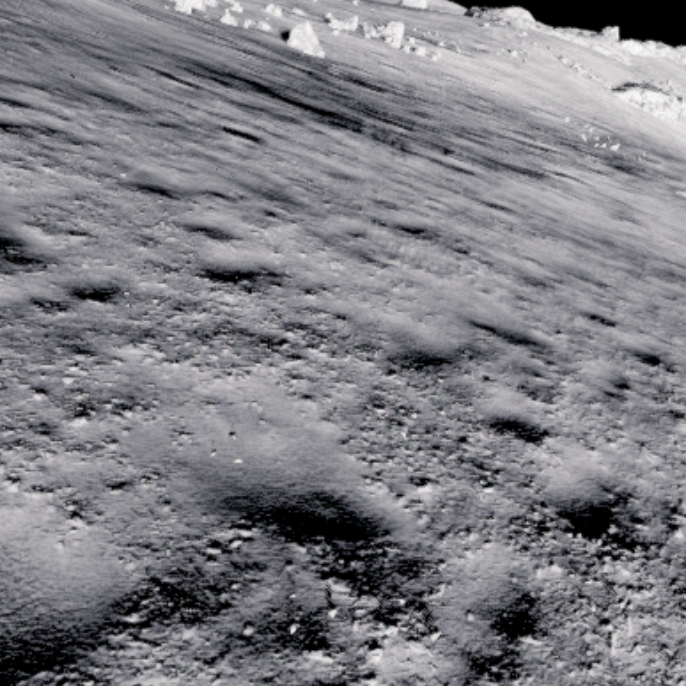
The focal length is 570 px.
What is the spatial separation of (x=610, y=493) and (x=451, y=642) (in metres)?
2.36

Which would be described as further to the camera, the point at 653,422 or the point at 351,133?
the point at 351,133

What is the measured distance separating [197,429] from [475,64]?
45914mm

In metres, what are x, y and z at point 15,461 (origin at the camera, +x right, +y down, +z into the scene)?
(-1.83, 0.65, 3.48)

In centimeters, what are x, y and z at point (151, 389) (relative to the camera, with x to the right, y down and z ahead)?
(-135, 31, 429)

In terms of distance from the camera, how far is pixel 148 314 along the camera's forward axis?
5041mm

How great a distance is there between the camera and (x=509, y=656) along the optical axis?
10.9 feet

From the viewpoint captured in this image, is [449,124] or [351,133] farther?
[449,124]

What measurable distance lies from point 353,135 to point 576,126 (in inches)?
1070

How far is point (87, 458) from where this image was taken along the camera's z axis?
364cm

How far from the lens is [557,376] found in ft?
20.9

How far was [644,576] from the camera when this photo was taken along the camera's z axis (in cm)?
413

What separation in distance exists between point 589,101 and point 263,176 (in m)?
49.6

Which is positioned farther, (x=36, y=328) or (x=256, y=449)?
(x=36, y=328)

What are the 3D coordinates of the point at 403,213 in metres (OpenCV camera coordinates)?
(1.09, -2.31, 9.82)

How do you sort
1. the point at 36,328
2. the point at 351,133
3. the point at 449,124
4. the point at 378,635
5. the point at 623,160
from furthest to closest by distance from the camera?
the point at 623,160, the point at 449,124, the point at 351,133, the point at 36,328, the point at 378,635

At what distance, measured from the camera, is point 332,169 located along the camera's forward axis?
10765 millimetres

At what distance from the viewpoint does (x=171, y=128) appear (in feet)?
31.8

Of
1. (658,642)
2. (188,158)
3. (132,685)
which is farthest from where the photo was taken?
(188,158)

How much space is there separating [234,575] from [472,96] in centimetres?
3317

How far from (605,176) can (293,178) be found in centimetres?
1948

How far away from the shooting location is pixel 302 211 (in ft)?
27.3

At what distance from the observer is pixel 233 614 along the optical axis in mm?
3091
